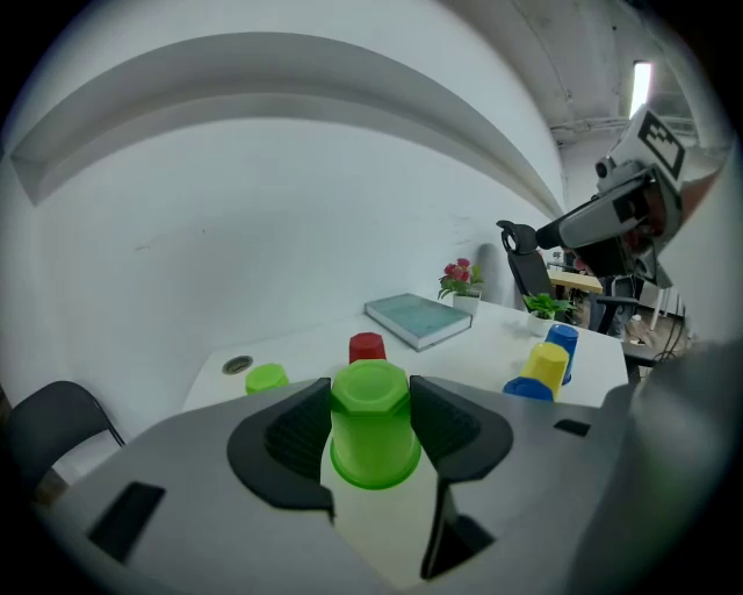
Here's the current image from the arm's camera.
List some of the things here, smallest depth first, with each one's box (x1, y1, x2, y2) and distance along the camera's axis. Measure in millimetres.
red plastic cup: [349, 332, 387, 364]; 221 mm
teal hardcover book: [365, 294, 471, 351]; 363 mm
green potted plant: [438, 258, 484, 317]; 397 mm
black chair: [497, 221, 656, 383]; 581 mm

